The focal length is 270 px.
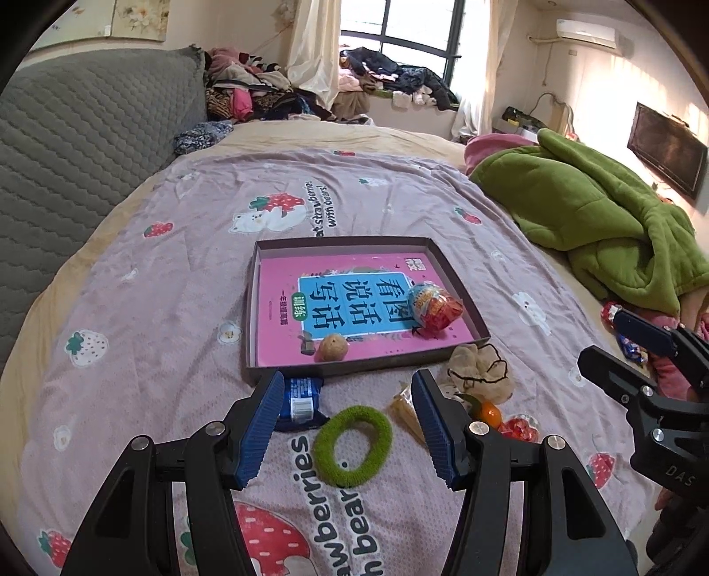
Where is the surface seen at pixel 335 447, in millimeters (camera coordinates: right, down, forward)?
(-14, 140, 241)

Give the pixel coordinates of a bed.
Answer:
(185, 275)

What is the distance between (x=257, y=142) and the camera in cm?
94.4

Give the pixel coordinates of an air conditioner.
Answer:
(586,33)

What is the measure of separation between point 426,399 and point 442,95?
3.082 meters

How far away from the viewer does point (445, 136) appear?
2.451 meters

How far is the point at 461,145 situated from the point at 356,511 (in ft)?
5.797

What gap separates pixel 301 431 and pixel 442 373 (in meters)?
0.179

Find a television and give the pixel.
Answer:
(666, 150)

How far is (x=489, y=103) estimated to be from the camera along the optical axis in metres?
1.910

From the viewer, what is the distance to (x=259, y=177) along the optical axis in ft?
2.062

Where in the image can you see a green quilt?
(597, 222)

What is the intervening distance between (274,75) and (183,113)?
939 millimetres

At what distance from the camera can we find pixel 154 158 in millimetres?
740

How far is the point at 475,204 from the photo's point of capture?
0.657 meters

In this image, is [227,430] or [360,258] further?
[360,258]

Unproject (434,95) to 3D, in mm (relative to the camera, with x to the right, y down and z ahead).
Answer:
(854, -2123, 2085)

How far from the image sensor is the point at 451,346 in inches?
12.10

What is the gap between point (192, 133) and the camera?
89.5 cm

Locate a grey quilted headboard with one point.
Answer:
[88,132]

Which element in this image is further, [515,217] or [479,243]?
[515,217]

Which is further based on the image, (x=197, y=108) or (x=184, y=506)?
(x=197, y=108)
